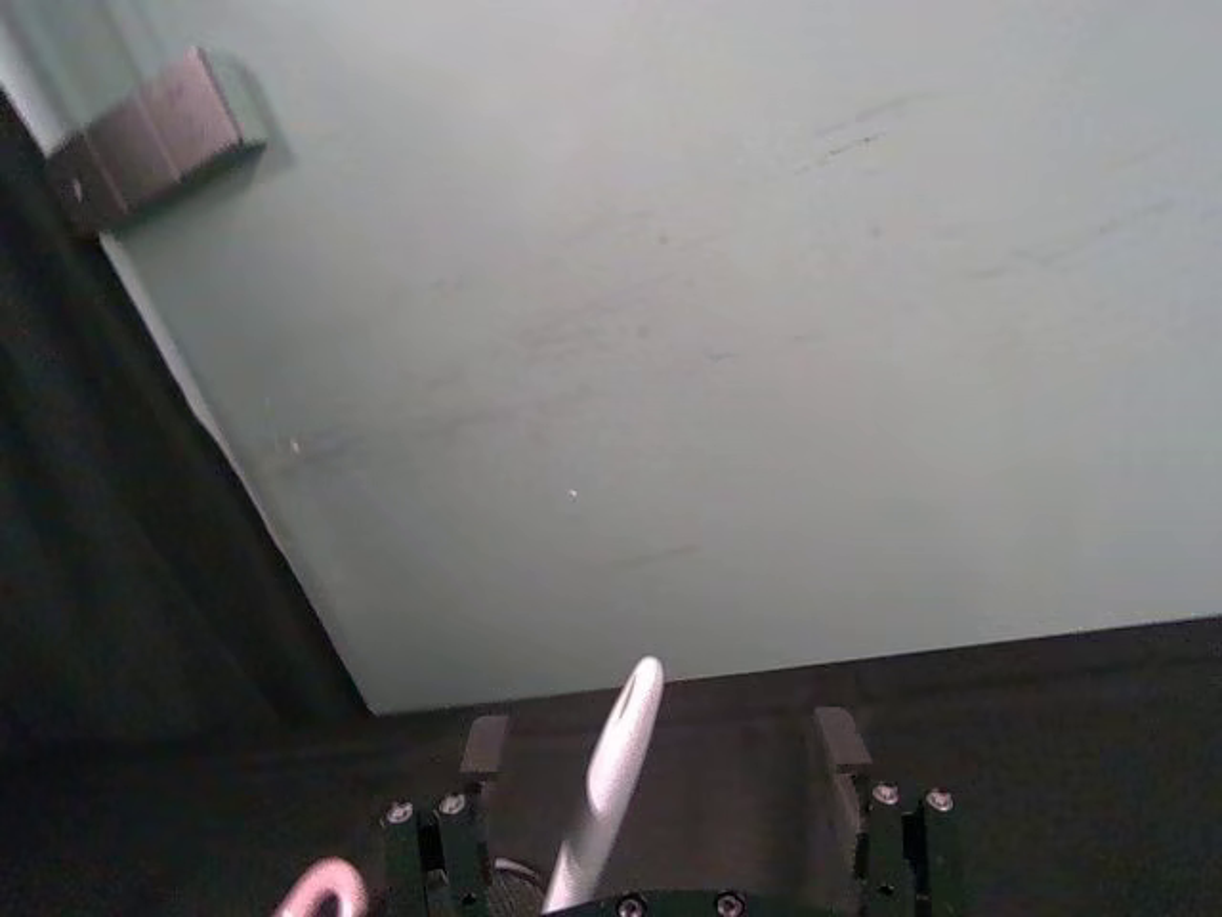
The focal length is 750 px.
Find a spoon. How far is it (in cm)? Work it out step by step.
Position in the image: (617, 774)
Opposite edges: (586, 781), (631, 797)
Apparent span = √((631 − 586)² + (797 − 781)²) = 48 px
Physical span ≈ 1.1 cm
Distance from the camera = focal length × physical span / apparent span = 750 × 1.1 / 48 = 17.2 cm
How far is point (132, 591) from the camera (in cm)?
85.5
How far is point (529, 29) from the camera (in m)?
0.637
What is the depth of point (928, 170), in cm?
58.7
